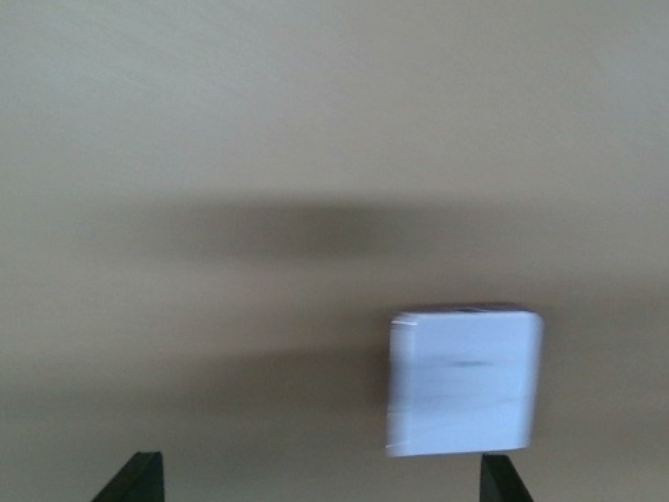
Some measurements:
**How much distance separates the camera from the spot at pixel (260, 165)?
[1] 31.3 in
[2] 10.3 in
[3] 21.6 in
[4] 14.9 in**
2

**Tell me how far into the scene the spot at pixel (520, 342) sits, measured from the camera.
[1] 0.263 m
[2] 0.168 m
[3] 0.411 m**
1

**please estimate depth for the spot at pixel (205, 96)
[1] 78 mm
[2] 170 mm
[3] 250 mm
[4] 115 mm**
3

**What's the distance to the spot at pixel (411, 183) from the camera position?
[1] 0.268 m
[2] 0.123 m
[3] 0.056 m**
1

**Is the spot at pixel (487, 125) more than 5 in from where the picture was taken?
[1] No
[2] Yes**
2

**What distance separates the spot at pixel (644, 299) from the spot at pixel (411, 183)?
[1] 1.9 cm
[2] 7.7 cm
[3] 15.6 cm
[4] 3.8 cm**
3

